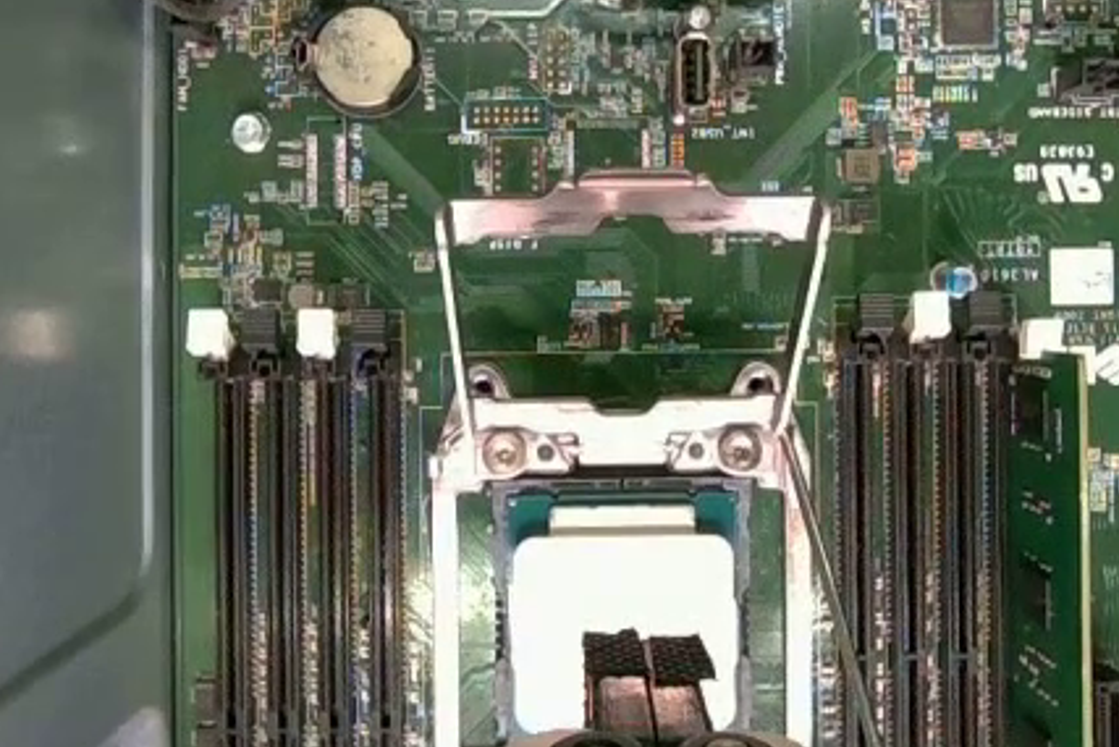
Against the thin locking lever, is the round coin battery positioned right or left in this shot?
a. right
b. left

b

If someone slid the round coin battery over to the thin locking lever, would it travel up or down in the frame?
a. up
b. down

b

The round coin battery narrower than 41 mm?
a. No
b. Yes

b

